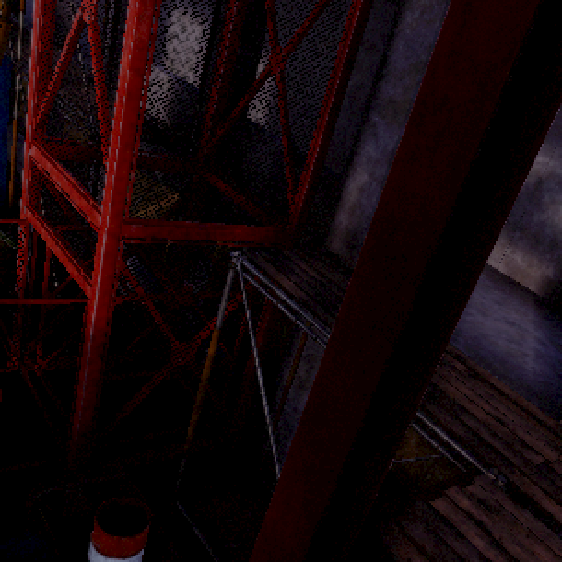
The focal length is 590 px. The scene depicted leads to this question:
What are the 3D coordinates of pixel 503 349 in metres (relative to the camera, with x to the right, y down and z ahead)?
(2.91, 0.91, 7.31)

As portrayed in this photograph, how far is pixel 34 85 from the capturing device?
27.7 feet

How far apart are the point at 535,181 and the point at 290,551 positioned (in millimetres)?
9122

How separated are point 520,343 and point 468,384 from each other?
2.55 m

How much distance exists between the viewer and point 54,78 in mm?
8018

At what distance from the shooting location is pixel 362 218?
776 centimetres

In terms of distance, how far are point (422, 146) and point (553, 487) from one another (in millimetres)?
3467

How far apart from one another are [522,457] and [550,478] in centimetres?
27

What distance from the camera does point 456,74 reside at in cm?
204

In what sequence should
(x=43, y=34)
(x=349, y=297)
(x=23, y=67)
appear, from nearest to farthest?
(x=349, y=297) < (x=43, y=34) < (x=23, y=67)

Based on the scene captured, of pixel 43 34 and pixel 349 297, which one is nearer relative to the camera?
pixel 349 297

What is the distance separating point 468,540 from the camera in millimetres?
3513

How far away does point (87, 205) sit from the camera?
729cm

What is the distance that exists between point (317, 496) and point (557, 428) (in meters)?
3.57

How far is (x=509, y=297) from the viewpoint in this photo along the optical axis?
9394mm

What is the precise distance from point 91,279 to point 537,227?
730 cm

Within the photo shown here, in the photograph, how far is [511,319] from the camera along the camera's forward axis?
8.43 meters

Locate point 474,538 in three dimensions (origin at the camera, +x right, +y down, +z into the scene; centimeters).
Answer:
(127, 170, 354)

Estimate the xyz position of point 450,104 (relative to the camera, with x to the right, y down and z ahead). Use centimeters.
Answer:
(59, -58, 205)

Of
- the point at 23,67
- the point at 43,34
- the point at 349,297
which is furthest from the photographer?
the point at 23,67

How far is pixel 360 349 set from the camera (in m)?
2.40
